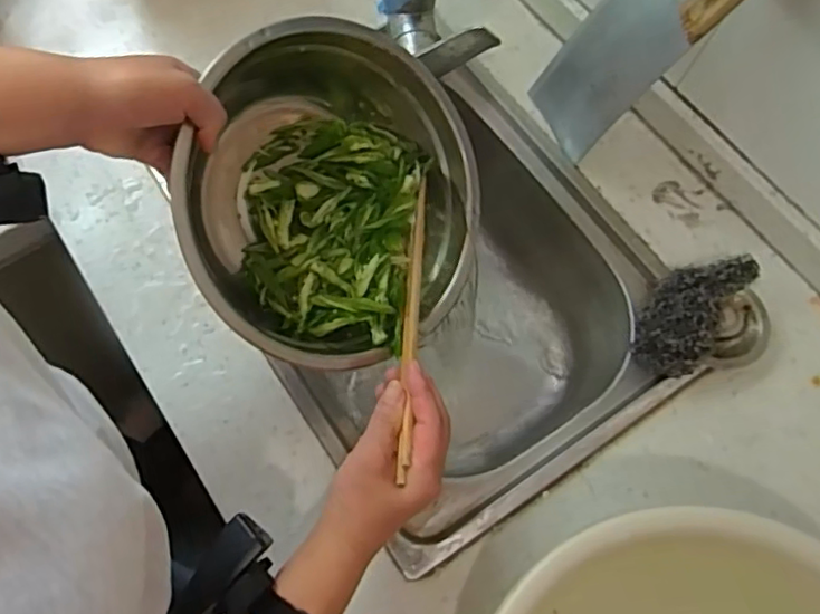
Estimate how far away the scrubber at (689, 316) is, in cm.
58.5
